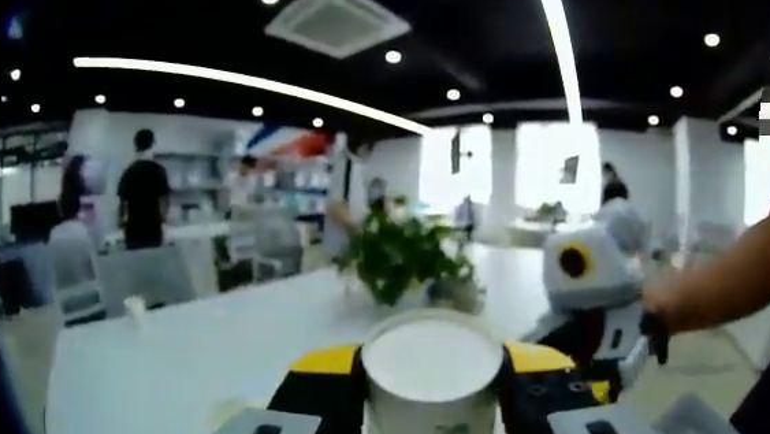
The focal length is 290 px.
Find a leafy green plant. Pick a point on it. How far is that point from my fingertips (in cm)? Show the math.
Where the fingertips would meet: pixel (419, 334), depth ≈ 12.4 cm
Leafy green plant: pixel (397, 255), depth ≈ 74.6 cm
Forward = object depth − fingertip depth = 74.6 − 12.4 = 62.2 cm
Right of the fingertips ≈ -6.8 cm
Down from the fingertips ≈ 3.5 cm
Distance = √(forward² + right² + down²) = √(62.2² + (-6.8)² + 3.5²) = 62.7 cm
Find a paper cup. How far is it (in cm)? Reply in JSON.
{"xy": [432, 364], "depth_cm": 9.2}
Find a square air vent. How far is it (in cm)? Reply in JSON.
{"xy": [333, 19], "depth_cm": 179.4}
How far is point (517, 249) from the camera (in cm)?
187.1
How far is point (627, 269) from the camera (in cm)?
17.5
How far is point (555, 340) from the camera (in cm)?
19.8
